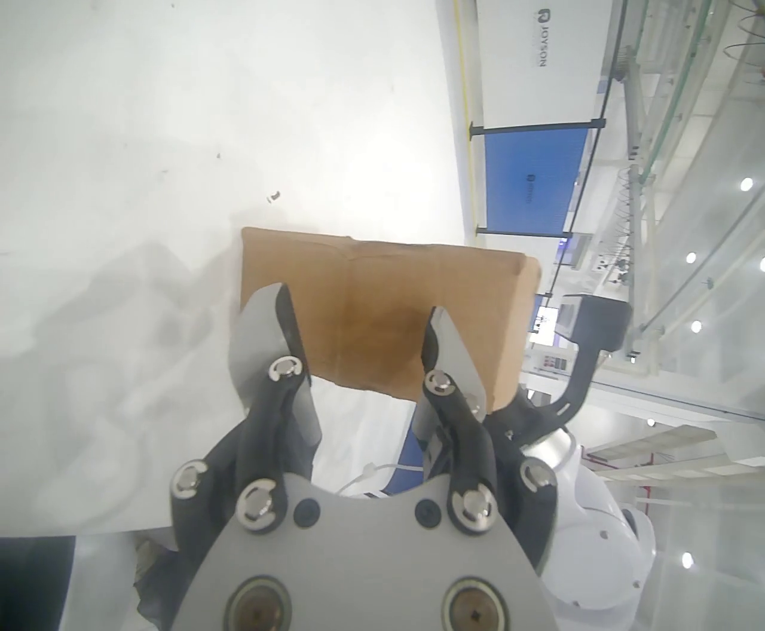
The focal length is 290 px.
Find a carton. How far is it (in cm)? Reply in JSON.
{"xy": [383, 287], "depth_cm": 14.2}
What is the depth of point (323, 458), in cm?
31.1
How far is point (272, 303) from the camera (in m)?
0.109
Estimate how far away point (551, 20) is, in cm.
184.2
